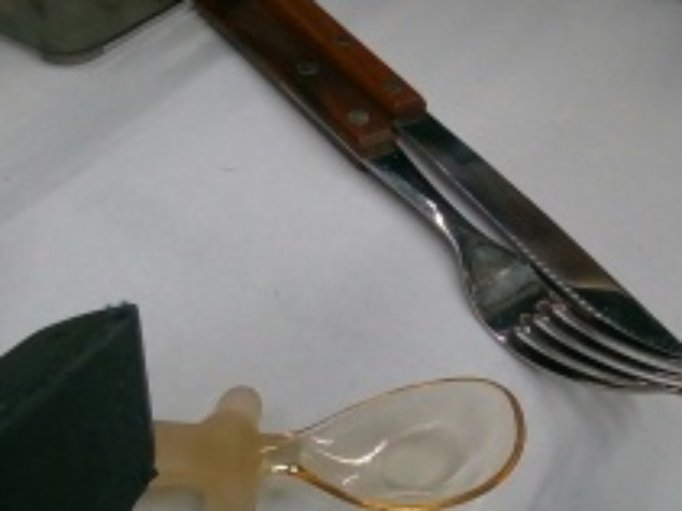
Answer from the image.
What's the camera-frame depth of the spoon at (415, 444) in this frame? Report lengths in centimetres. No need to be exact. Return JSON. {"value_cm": 14}
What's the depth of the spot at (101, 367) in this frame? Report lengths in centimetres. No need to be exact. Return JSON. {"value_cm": 8}
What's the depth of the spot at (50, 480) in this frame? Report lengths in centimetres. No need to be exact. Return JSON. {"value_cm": 7}
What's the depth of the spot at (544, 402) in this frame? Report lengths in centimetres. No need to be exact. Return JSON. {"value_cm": 15}
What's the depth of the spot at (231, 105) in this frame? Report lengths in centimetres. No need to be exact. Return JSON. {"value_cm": 22}
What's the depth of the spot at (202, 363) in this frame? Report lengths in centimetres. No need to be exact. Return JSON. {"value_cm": 16}
